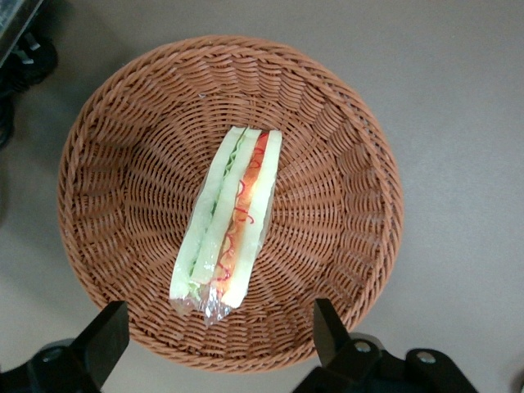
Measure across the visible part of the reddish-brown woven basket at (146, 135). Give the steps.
True size ≈ 29.1 cm
Edge pixels: (93, 299), (366, 106)
Size in the image = √((366 − 93)² + (299 − 106)²) = 334 px
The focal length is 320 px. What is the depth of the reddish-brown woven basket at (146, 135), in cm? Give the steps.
Depth = focal length × true size / size in the image = 320 × 29.1 / 334 = 27.9 cm
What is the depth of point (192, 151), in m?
0.297
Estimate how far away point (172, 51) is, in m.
0.240
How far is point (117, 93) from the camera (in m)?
0.248
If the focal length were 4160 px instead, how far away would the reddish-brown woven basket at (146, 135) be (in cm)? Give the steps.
Depth = focal length × true size / size in the image = 4160 × 29.1 / 334 = 362.4 cm
